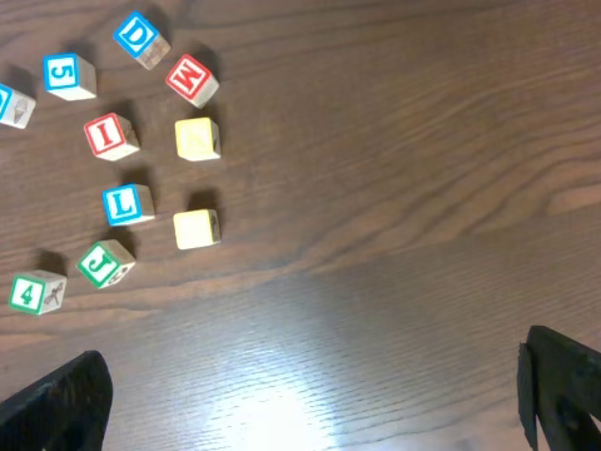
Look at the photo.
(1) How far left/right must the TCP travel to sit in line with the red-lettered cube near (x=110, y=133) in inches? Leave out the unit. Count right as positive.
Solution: -6.6
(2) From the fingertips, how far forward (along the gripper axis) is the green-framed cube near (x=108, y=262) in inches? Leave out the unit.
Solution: 9.1
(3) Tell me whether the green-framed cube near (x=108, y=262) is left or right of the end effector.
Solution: left
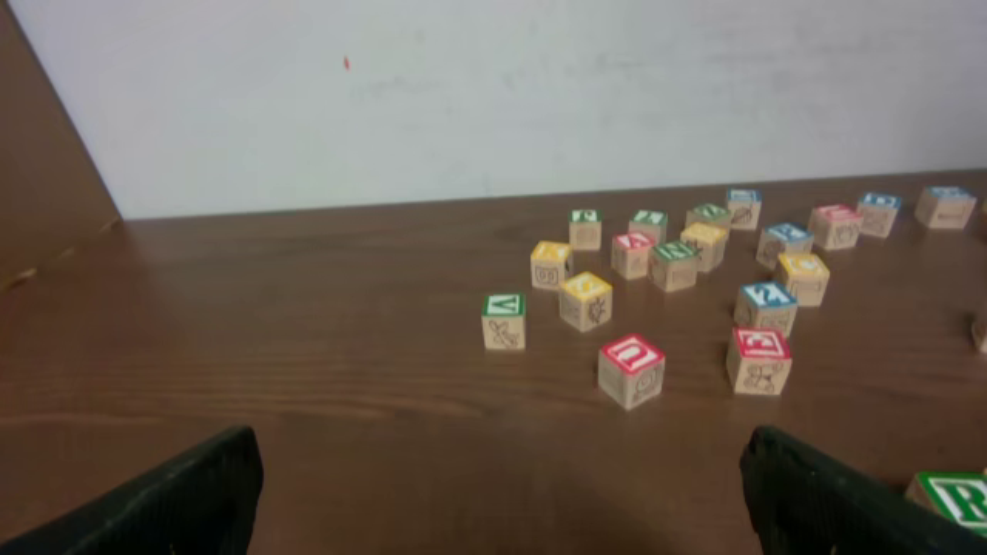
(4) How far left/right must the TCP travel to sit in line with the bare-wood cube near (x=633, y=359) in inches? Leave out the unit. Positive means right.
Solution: 3.3
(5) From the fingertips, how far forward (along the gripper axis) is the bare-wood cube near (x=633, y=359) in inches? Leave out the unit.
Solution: 7.3
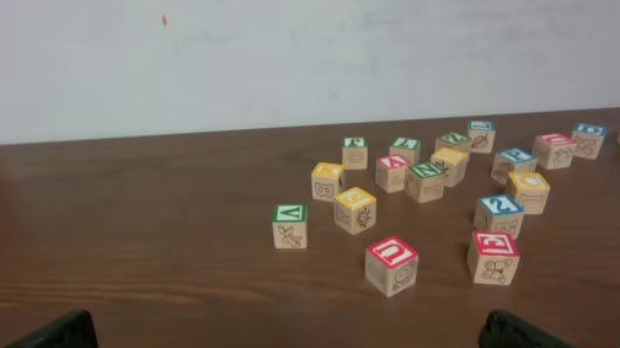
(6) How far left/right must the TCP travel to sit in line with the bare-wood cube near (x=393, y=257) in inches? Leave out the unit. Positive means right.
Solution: 3.3
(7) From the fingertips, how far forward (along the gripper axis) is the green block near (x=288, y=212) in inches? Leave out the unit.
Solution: 10.0
